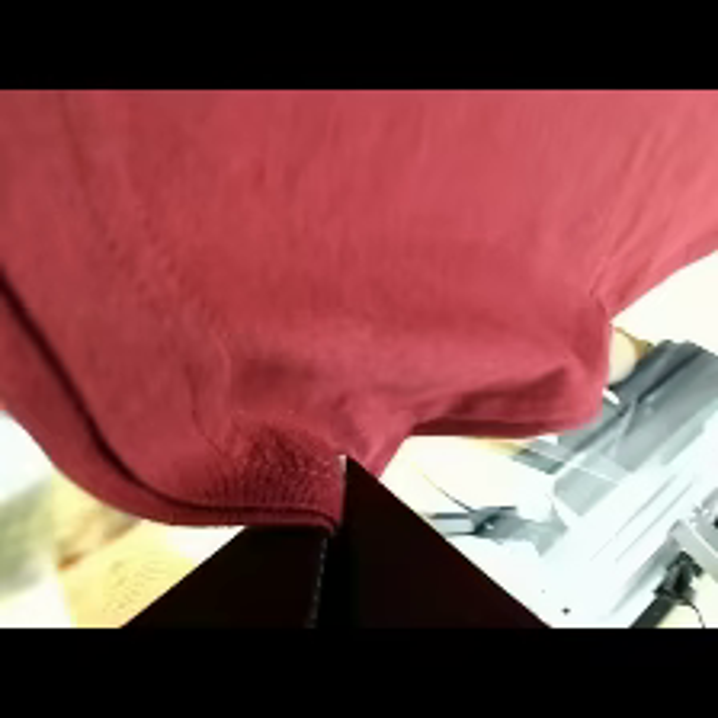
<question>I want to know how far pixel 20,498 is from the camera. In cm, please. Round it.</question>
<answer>approximately 18 cm</answer>
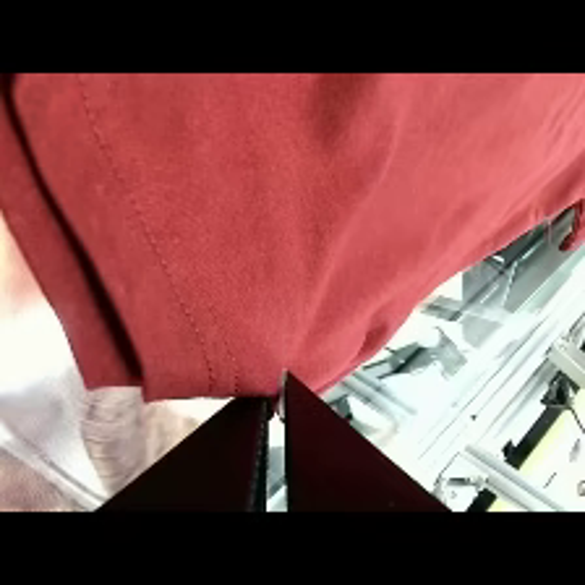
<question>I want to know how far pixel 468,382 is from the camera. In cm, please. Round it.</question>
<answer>approximately 55 cm</answer>
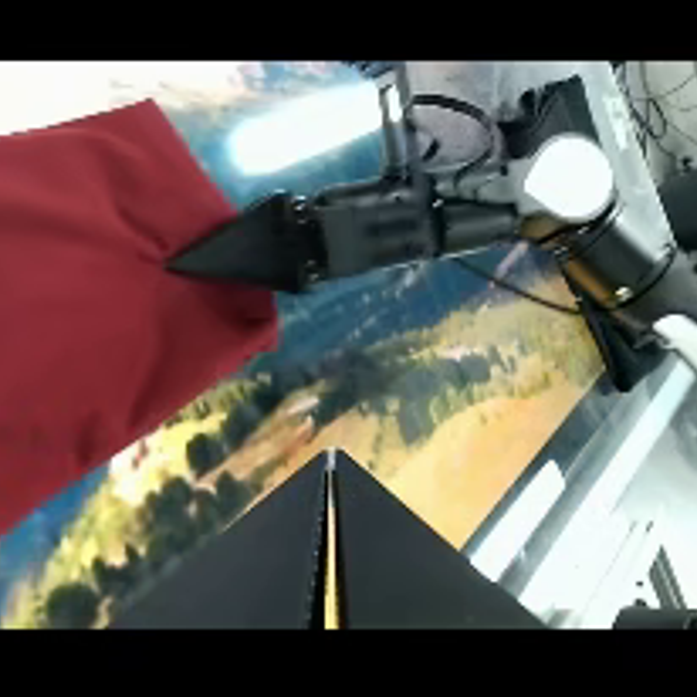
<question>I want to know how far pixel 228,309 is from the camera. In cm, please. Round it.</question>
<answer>approximately 56 cm</answer>
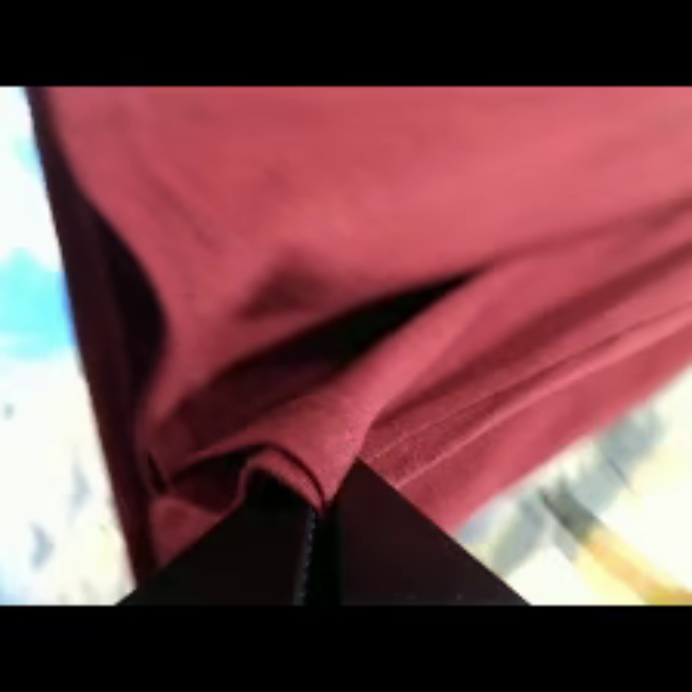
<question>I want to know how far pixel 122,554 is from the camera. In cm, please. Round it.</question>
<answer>approximately 23 cm</answer>
